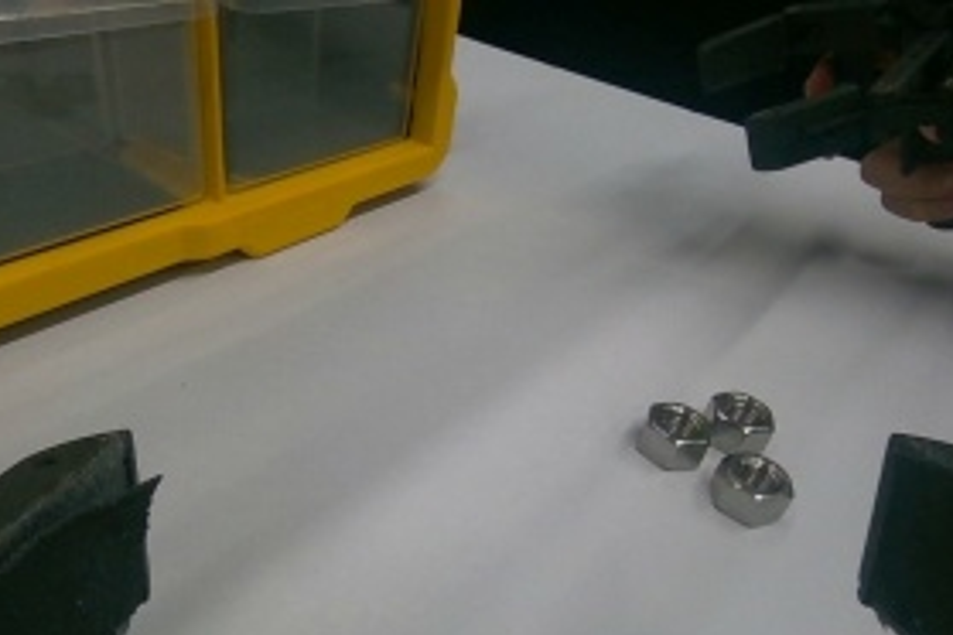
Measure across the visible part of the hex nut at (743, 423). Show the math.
True size ≈ 2.1 cm
Endpoints: (712, 423), (773, 423)
Apparent size = 773 - 712 = 61 px
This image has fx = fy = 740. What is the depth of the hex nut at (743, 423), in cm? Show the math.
Depth = focal length * true size / apparent size = 740 * 2.1 / 61 = 25.5 cm
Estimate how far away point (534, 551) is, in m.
0.210
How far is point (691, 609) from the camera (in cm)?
20.3
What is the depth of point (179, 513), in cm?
20.3
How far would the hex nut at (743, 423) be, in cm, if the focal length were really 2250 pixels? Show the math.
Depth = focal length * true size / apparent size = 2250 * 2.1 / 61 = 77.5 cm
